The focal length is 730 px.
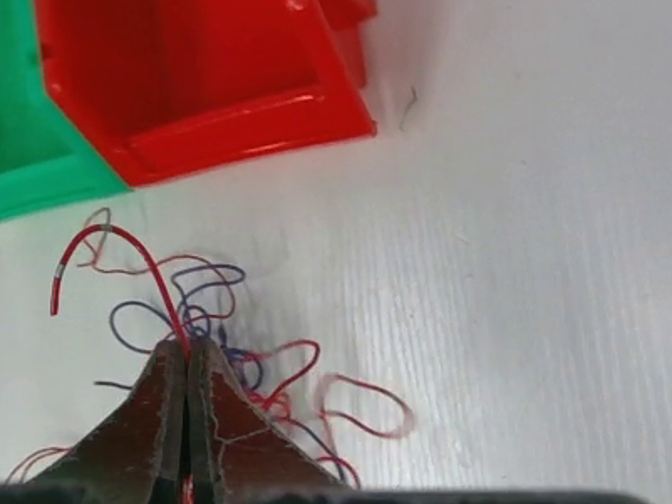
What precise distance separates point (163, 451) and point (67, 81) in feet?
0.782

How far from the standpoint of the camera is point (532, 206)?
0.960ft

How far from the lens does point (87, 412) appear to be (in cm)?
38.7

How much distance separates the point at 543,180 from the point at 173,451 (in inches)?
9.10

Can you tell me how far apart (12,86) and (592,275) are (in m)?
0.315

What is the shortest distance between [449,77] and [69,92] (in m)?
0.153

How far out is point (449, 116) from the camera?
303 millimetres

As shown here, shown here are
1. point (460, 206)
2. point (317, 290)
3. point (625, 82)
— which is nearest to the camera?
point (625, 82)

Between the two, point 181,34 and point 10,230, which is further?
point 10,230

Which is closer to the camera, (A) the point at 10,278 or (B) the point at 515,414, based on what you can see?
(B) the point at 515,414

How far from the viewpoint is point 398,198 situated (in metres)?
0.312

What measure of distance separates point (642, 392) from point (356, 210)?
0.415 feet

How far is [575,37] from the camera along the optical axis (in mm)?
284

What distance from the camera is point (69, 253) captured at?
38.6 cm

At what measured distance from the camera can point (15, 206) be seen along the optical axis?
35.8cm

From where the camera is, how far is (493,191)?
0.297 m

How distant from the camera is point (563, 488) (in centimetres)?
29.2

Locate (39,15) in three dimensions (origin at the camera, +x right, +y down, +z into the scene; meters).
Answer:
(-0.122, -0.098, 0.284)

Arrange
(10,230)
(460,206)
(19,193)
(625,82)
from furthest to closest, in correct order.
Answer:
(10,230) > (19,193) > (460,206) > (625,82)

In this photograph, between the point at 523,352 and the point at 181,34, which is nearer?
the point at 523,352

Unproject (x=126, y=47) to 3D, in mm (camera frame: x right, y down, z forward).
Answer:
(-96, -94, 323)

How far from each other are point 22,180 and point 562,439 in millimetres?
266

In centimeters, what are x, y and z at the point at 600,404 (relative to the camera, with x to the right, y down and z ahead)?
(9.5, 5.6, 28.7)
